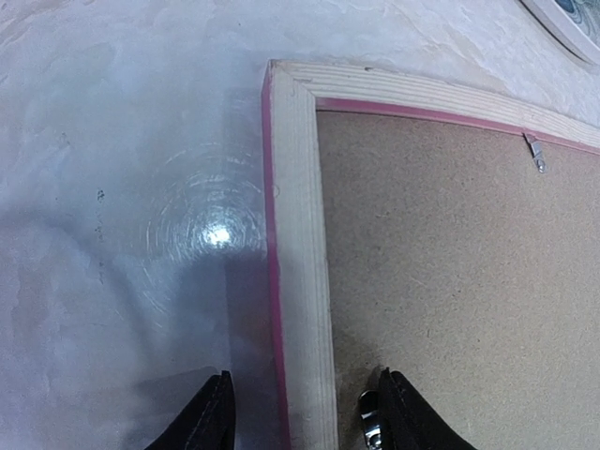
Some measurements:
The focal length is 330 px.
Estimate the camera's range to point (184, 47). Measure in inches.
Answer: approx. 4.3 inches
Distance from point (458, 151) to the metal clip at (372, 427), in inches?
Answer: approx. 4.2 inches
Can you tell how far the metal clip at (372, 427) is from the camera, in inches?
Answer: approx. 3.8 inches
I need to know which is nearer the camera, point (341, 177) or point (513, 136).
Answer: point (341, 177)
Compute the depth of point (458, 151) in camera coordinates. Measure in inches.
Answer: approx. 4.7 inches
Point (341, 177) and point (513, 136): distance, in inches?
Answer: approx. 3.6 inches
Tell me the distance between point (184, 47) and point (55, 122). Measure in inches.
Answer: approx. 2.2 inches
